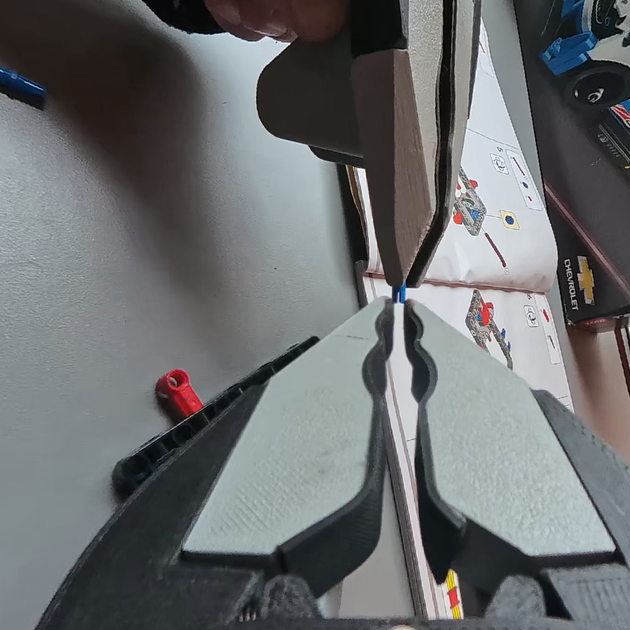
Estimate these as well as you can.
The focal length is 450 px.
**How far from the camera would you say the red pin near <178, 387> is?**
15.8 cm

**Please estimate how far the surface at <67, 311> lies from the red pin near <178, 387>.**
4.0 cm

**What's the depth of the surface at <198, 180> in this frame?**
19.6 cm

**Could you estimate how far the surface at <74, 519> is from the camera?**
14.1 cm

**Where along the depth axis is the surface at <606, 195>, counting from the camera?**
33.7 cm

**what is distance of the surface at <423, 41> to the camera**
12.0 cm

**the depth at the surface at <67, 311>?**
15.8 cm

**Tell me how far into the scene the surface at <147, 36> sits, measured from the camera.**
20.3 cm

